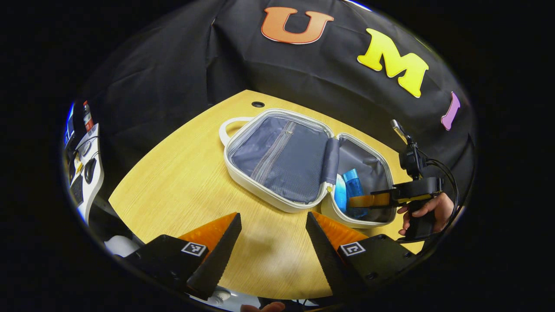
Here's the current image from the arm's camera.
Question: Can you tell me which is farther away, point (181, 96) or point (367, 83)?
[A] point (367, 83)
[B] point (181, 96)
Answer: [B] point (181, 96)

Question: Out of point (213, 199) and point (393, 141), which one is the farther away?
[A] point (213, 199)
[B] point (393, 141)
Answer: [B] point (393, 141)

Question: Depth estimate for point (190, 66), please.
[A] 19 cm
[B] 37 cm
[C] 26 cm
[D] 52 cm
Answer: [B] 37 cm

